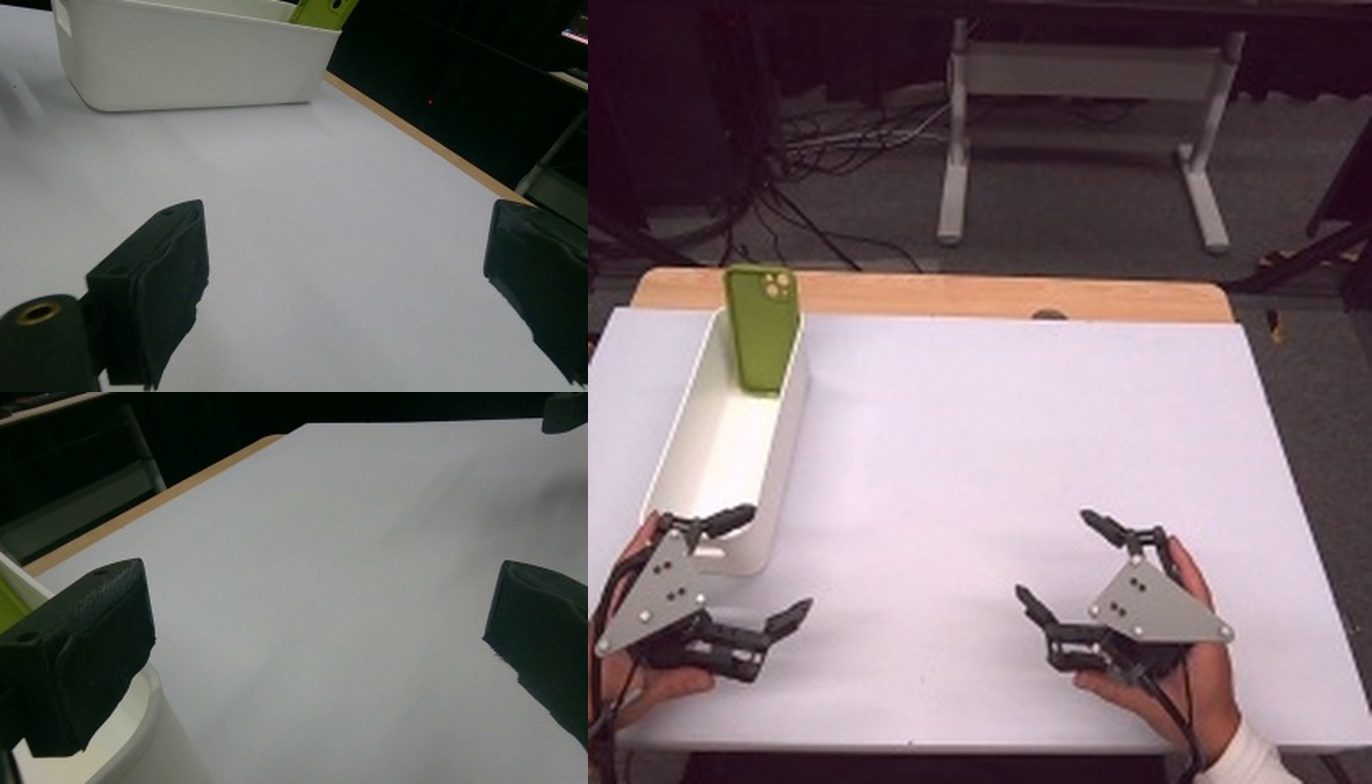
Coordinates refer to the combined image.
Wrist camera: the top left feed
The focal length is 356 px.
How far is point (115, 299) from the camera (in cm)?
6.1
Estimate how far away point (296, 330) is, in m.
0.197
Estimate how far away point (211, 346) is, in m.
0.175
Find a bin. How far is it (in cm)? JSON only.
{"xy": [198, 66], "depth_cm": 32.2}
